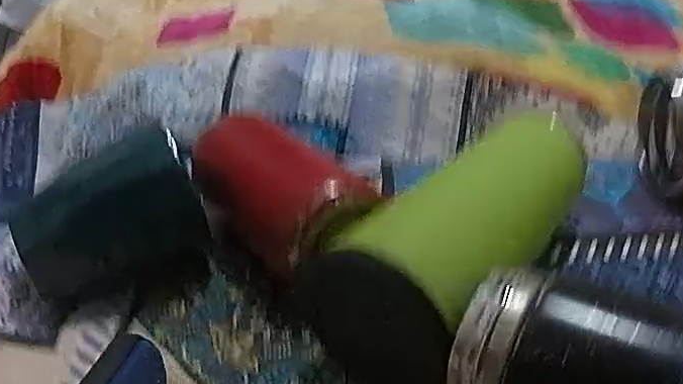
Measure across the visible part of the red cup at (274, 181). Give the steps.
Physical span ≈ 5.6 cm
Edges: (226, 220), (316, 148)
Span in pixels = sqrt((316 - 226)^2 + (220 - 148)^2) = 115 px
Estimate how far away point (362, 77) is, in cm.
58.4
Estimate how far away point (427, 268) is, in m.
0.209
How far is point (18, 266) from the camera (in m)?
0.265
